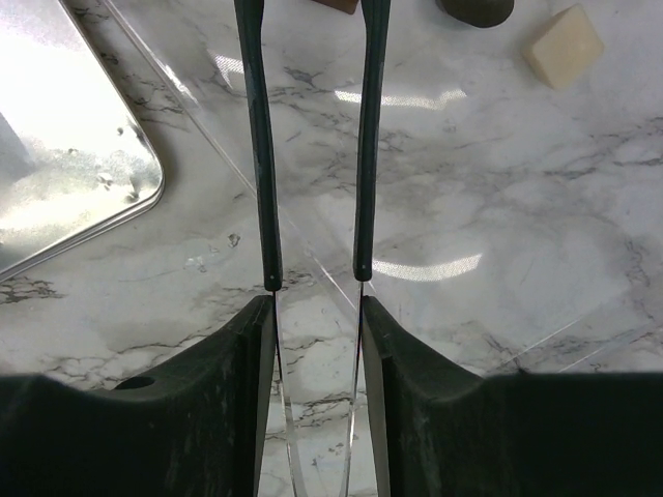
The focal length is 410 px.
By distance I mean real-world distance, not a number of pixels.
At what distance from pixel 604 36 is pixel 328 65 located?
0.461 ft

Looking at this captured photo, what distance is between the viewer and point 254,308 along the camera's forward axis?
12.7 cm

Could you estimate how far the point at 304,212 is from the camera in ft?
0.730

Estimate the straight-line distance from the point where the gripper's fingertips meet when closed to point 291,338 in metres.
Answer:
0.110

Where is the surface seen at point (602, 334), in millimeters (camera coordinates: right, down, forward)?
(182, 57, 273)

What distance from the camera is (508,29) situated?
0.197m

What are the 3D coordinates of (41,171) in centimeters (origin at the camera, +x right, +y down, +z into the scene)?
(-14.6, -4.0, 20.0)

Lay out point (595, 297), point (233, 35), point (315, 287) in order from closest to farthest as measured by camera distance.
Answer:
1. point (233, 35)
2. point (315, 287)
3. point (595, 297)

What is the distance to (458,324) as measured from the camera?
259 mm

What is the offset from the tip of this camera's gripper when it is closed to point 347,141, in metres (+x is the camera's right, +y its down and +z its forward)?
(0.012, -0.076, 0.061)

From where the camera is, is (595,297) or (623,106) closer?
(623,106)

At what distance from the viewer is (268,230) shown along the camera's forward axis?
0.135 meters

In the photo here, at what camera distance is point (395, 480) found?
0.072 m

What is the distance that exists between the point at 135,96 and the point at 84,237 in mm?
80

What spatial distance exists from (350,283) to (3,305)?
197 mm

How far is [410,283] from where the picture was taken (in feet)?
0.803

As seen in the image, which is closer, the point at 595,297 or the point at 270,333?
the point at 270,333

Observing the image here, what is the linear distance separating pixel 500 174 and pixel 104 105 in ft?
0.678

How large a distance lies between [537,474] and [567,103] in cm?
23.4

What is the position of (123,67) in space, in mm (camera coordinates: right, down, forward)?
(-99, -86, 188)

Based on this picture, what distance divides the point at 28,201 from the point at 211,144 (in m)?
0.099

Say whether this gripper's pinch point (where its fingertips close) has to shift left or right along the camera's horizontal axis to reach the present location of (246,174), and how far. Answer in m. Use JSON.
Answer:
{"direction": "left", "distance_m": 0.040}

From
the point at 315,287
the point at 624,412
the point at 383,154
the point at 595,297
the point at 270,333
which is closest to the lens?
the point at 624,412

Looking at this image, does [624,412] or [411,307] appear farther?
[411,307]

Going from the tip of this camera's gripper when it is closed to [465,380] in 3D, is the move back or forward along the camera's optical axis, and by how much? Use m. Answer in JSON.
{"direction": "back", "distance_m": 0.077}

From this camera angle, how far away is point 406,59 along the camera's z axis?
0.198m

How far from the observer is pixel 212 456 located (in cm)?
7.2
